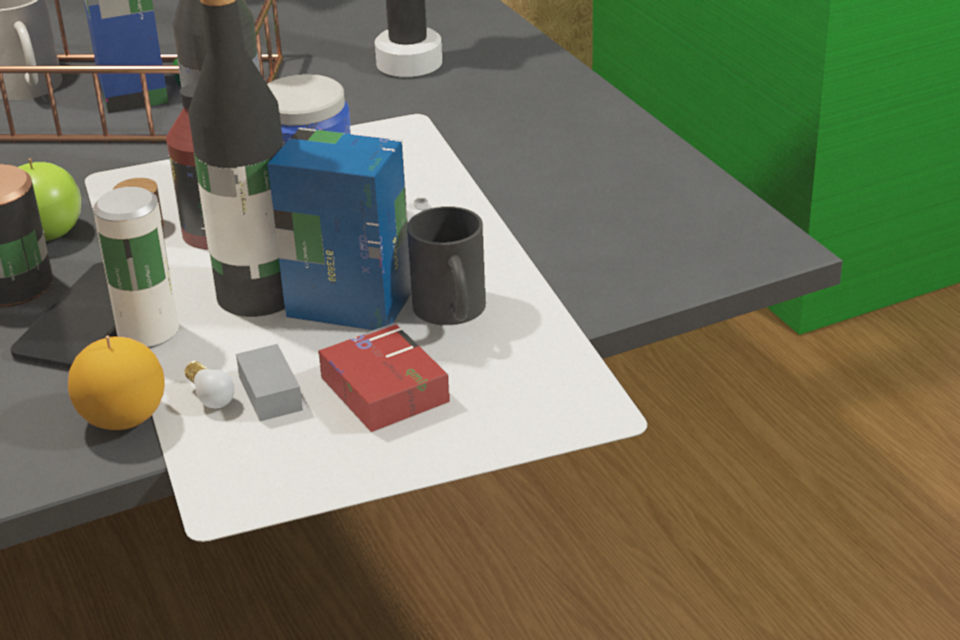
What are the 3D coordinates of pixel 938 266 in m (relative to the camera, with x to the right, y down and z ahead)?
(0.713, -0.083, 2.479)

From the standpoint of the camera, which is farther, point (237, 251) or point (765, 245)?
point (765, 245)

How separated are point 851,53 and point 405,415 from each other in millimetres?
1152

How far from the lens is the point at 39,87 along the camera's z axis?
1.801m

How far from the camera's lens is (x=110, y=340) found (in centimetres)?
126.7

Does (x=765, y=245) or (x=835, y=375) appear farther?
(x=835, y=375)

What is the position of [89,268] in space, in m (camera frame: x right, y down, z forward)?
(-0.361, -0.048, 1.474)

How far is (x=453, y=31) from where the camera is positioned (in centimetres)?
191.6

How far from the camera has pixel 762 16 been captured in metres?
2.273

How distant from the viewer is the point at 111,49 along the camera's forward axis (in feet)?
5.659

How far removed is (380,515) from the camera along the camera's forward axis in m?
2.109

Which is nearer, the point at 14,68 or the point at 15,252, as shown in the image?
the point at 15,252

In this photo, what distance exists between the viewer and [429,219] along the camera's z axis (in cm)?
139.8

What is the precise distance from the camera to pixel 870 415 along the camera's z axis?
225.1cm

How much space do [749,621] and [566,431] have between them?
0.763 m

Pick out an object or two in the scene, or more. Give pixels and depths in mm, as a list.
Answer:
- box (341,228): 1337 mm
- can (136,265): 1327 mm

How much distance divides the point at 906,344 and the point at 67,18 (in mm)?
1291

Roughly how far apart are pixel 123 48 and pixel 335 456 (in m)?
0.686
